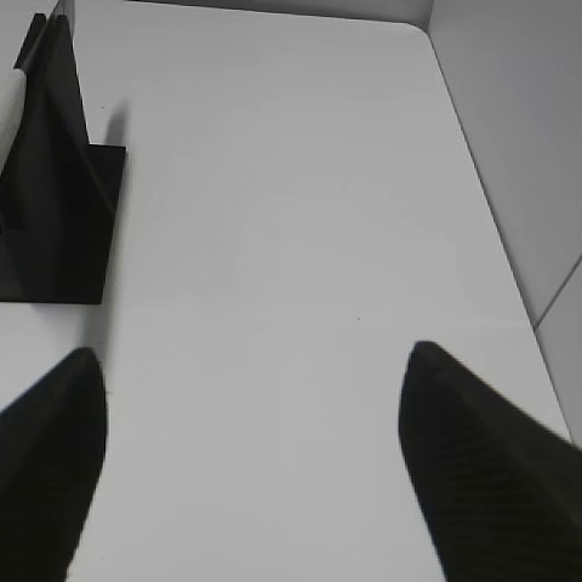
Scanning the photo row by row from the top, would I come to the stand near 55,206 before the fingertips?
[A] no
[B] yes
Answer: B
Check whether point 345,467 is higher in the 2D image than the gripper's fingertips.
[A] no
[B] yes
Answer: A
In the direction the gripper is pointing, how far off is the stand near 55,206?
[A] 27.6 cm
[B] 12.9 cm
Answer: A
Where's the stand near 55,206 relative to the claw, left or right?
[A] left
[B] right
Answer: A
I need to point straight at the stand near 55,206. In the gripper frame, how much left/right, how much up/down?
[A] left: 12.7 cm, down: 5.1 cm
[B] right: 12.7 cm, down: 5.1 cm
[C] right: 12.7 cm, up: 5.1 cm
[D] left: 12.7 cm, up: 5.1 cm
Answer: A
